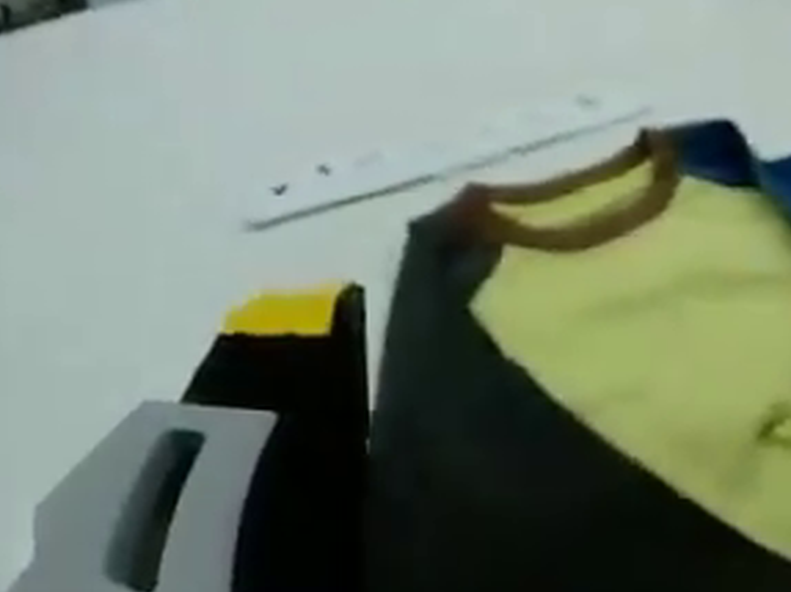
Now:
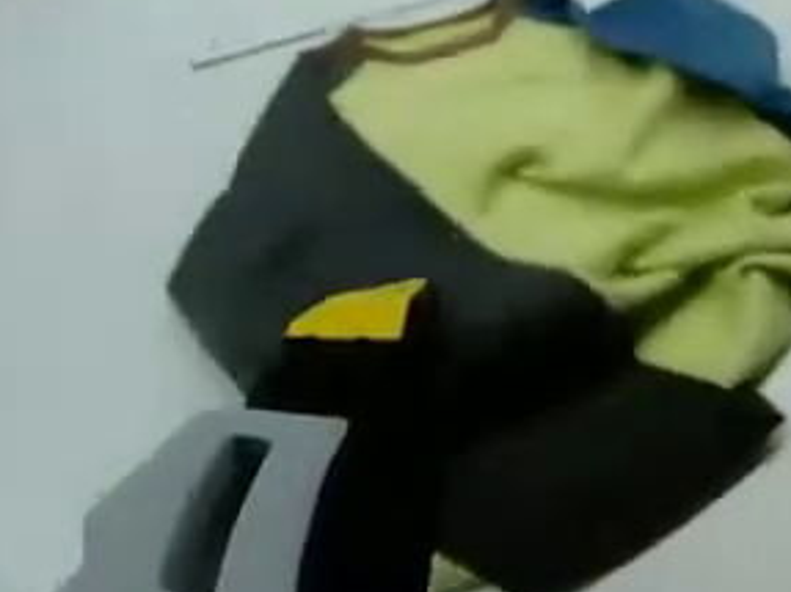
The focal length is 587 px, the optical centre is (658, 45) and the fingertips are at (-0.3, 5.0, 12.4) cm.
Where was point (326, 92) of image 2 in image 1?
[464, 298]
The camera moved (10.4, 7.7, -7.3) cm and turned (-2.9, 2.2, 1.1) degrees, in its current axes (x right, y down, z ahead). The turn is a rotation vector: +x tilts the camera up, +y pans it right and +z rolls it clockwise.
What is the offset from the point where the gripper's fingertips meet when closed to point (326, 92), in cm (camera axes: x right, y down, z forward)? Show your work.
Match in image 1: (464, 298)
Lens distortion: too large to triangulate
Depth by eye ≈ 30.9 cm
Right of the camera ≈ -19.8 cm
Down from the camera ≈ 2.8 cm
Offset = (right, down, depth) - fingertips = (-19.8, 2.8, 30.9) - (-0.3, 5.0, 12.4) = (-19.5, -2.2, 18.5) cm
Between the fingers? no
